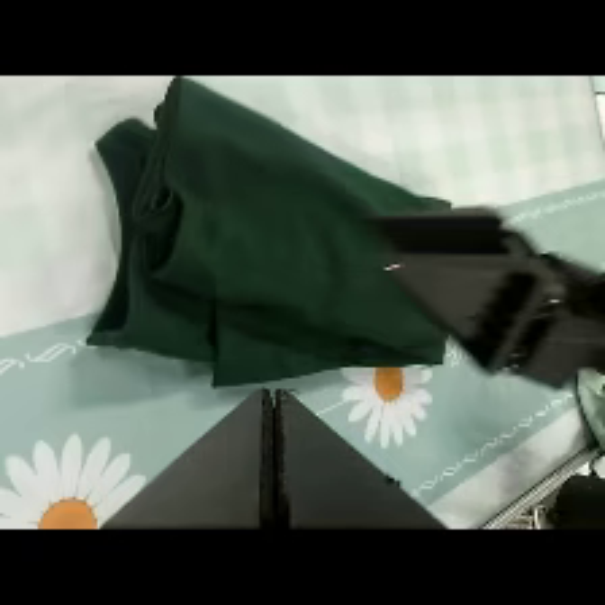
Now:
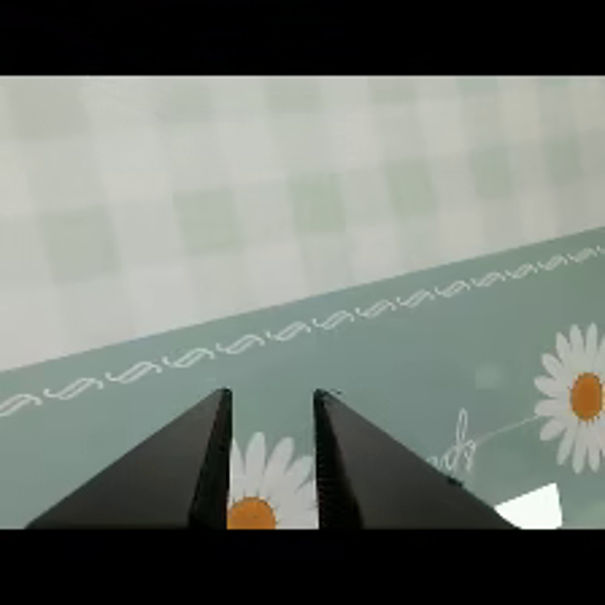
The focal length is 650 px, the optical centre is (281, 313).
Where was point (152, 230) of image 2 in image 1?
out of view
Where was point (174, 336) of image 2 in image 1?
out of view
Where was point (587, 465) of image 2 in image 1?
[392, 440]
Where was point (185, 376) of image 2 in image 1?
out of view
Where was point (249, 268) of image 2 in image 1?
[55, 277]
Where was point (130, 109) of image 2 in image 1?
out of view
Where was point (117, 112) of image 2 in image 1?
out of view
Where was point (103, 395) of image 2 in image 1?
out of view
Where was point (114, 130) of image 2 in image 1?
out of view
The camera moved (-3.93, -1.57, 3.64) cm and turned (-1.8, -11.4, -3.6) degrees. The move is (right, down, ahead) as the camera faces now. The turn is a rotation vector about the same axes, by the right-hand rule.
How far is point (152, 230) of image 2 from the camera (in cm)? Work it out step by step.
Same point in image 1: out of view, so can't triangulate
Depth by eye ≈ 38.5 cm
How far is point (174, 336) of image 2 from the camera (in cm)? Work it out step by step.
Same point in image 1: out of view, so can't triangulate
Depth by eye ≈ 39.1 cm
